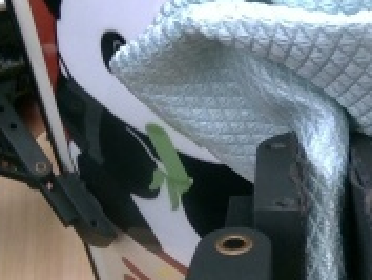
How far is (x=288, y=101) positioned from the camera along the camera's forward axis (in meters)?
0.088

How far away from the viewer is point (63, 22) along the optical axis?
0.169m

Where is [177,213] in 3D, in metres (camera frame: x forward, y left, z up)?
(0.184, 0.002, -0.029)

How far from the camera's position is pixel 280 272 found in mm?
74

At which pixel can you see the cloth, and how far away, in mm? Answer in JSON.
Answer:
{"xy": [301, 51], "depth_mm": 78}

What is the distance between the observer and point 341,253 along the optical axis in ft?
0.261

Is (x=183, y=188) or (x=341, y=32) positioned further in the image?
(x=183, y=188)

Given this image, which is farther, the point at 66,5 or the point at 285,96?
the point at 66,5

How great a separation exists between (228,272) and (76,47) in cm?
12.7

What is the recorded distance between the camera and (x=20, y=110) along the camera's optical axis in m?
0.259

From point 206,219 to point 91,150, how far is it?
0.063 m

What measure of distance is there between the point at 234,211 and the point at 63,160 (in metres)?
0.157

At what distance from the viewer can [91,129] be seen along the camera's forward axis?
0.643 feet

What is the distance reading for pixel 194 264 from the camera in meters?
0.066

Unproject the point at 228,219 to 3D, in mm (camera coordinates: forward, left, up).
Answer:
(85, -8, -15)

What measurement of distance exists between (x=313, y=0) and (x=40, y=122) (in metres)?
0.216

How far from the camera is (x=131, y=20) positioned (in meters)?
0.145

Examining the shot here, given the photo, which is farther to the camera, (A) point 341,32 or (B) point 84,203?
(B) point 84,203
